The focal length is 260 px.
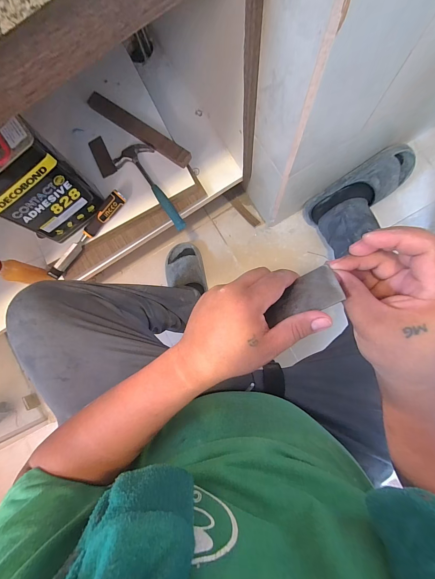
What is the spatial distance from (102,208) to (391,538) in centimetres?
71.8

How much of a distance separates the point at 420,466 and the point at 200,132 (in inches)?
30.79

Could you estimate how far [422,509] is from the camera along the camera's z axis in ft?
0.605

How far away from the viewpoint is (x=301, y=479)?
0.806 ft

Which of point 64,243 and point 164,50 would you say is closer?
point 64,243

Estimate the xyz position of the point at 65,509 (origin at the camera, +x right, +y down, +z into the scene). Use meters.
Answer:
(-0.137, 0.199, 0.219)

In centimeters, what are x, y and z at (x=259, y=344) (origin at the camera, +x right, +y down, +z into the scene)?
(3.7, 4.9, 23.0)

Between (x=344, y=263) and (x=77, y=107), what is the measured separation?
31.63 inches

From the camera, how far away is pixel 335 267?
248 millimetres

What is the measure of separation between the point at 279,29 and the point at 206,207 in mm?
530

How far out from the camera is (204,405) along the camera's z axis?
0.344 meters

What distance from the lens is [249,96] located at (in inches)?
18.39

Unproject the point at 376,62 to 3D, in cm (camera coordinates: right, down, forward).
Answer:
(20.5, -29.3, 37.0)

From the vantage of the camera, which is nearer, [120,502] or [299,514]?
[120,502]

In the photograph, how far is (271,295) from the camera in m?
0.235

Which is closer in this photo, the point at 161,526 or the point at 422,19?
the point at 161,526

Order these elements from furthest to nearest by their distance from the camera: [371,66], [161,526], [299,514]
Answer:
[371,66], [299,514], [161,526]

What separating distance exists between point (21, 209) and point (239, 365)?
547 mm

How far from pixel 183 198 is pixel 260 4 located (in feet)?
1.218

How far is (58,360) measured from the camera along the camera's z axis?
36.0 cm

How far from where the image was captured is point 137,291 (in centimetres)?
57.1

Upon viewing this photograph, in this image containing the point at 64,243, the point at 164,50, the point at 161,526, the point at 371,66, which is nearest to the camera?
the point at 161,526

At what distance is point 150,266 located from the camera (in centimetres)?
85.0
